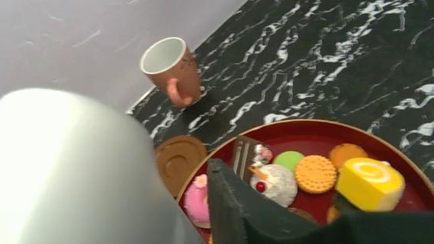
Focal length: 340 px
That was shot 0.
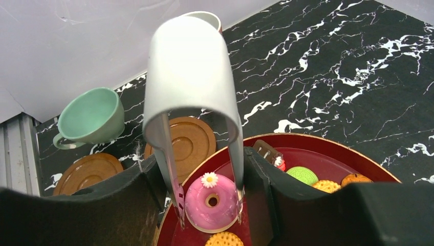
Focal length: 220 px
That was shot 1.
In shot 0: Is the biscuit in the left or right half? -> Right
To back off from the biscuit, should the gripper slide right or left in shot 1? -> Left
